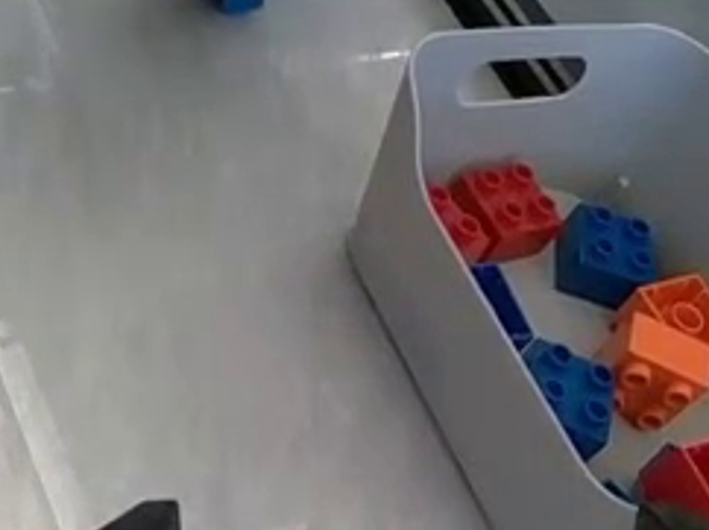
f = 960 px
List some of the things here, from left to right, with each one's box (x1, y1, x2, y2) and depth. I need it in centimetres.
- orange toy brick: [428, 187, 492, 264]; 34.4 cm
- orange toy brick: [448, 164, 563, 264]; 35.6 cm
- blue toy brick: [472, 264, 533, 348]; 32.9 cm
- blue toy brick: [521, 340, 615, 460]; 31.8 cm
- blue toy brick: [554, 202, 659, 307]; 36.2 cm

